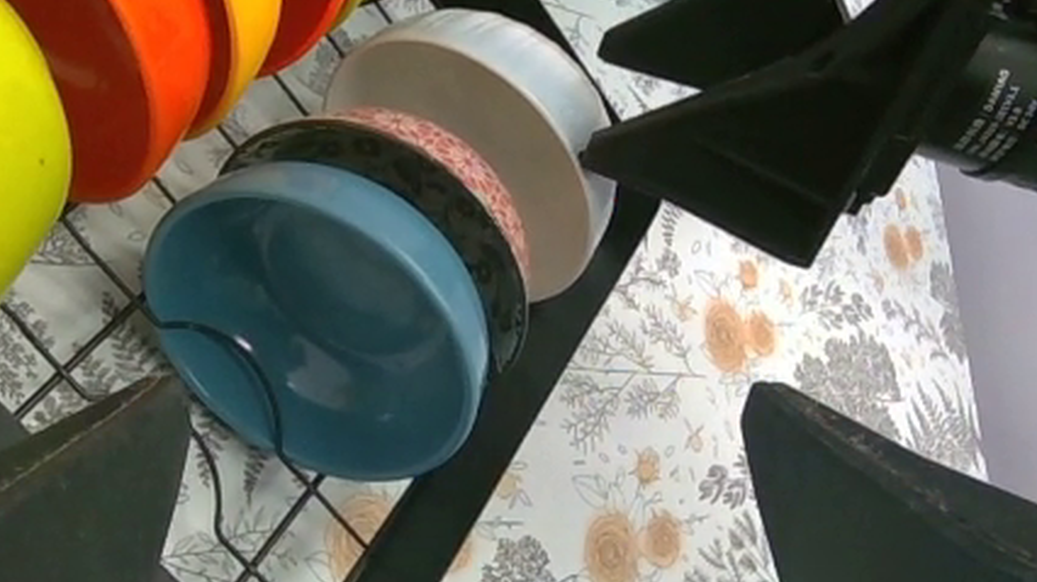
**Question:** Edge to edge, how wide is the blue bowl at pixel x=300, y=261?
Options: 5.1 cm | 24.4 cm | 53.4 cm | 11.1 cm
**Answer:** 11.1 cm

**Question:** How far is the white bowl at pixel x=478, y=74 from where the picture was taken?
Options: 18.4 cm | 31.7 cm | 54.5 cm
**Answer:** 31.7 cm

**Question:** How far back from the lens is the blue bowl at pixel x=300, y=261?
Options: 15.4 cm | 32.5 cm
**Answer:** 32.5 cm

